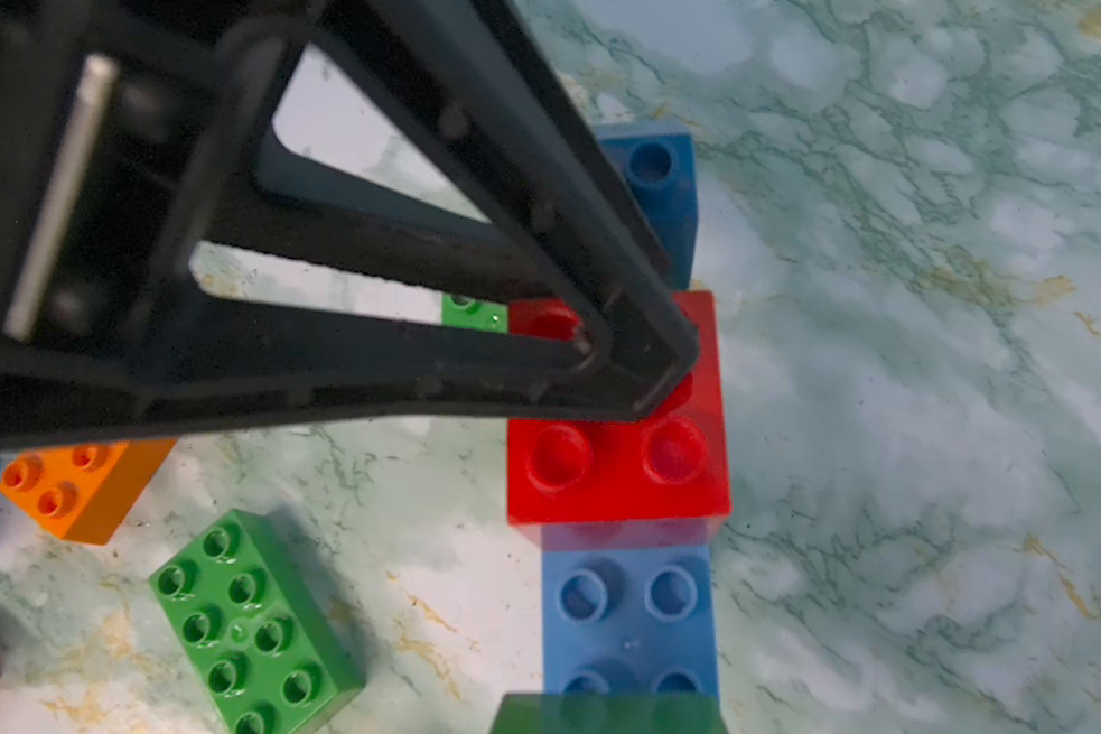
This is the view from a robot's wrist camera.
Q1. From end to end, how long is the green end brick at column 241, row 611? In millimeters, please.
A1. 62

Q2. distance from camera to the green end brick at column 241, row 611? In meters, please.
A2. 0.217

